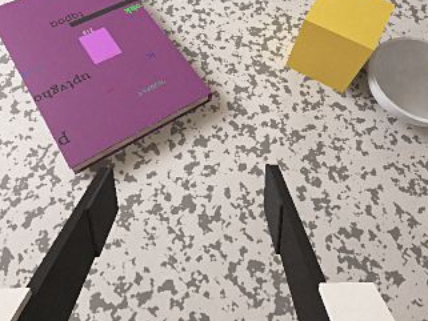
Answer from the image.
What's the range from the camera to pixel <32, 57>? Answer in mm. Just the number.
265
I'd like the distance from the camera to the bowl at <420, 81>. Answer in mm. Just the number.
294
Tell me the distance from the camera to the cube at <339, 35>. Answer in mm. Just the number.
241
